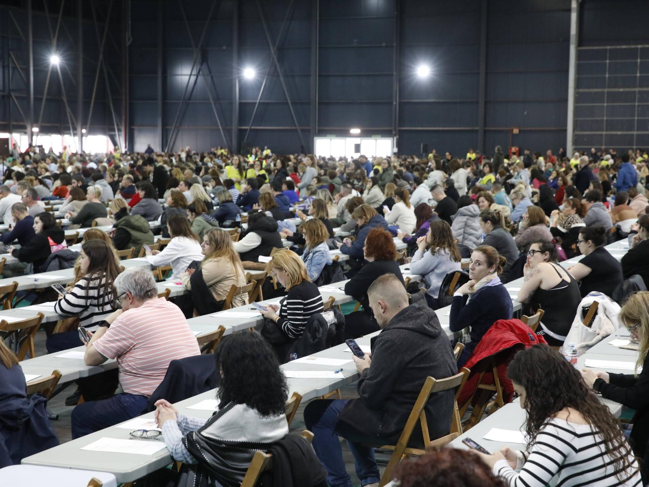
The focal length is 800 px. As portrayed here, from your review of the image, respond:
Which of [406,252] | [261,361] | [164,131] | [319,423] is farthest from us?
[164,131]

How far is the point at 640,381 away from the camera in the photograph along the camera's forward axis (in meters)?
3.46

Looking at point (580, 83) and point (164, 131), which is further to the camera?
point (164, 131)

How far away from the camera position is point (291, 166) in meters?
18.3

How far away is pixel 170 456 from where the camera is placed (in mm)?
2974

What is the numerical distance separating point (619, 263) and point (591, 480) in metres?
4.28

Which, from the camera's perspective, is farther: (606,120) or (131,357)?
(606,120)

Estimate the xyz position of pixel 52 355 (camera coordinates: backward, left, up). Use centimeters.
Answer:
(-451, 154, -63)

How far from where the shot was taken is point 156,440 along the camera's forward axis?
10.2ft

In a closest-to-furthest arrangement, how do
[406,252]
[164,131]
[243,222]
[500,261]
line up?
1. [500,261]
2. [406,252]
3. [243,222]
4. [164,131]

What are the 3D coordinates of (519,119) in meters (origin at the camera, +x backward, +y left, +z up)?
(-26.67, -6.49, 4.11)

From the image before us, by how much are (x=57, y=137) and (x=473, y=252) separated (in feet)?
88.6

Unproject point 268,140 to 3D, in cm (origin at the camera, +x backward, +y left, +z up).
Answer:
(-2987, 210, 386)

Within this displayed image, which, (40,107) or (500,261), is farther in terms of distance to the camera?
(40,107)

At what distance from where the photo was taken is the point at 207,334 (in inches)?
178

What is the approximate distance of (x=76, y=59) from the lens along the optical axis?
2950 centimetres

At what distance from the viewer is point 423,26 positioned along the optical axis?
27.3 m

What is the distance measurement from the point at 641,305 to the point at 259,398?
1.90 meters

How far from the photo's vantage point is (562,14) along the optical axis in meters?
25.7

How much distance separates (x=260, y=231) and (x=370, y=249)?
2.47m

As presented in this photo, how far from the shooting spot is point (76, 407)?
4.02 metres

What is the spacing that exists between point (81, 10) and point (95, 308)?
86.8ft

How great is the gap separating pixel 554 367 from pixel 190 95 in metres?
29.2
